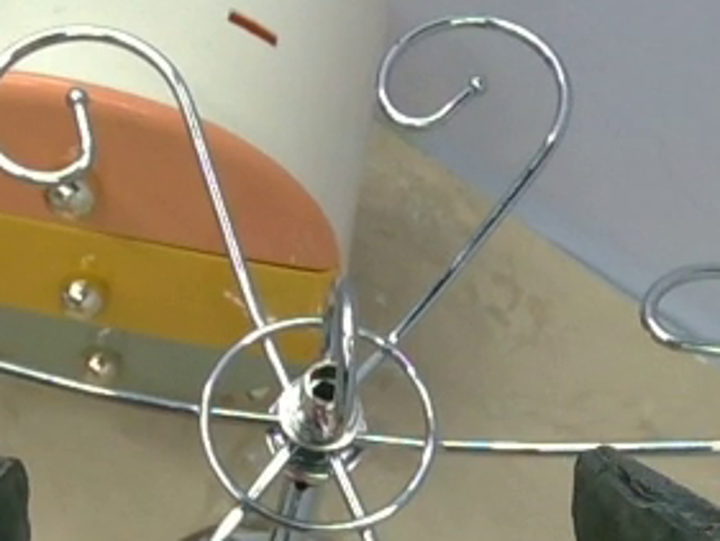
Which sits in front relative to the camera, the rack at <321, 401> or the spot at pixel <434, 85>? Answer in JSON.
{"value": "rack at <321, 401>"}

